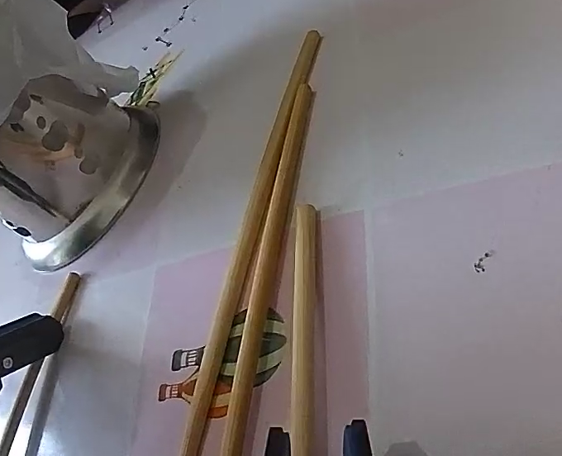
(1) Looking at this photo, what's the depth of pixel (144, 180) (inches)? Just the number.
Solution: 11
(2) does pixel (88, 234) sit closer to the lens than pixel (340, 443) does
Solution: no
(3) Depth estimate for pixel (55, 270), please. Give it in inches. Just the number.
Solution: 11
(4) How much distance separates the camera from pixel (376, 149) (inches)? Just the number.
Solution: 8
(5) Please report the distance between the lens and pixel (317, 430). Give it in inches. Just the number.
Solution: 6
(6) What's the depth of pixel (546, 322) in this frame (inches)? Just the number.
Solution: 5
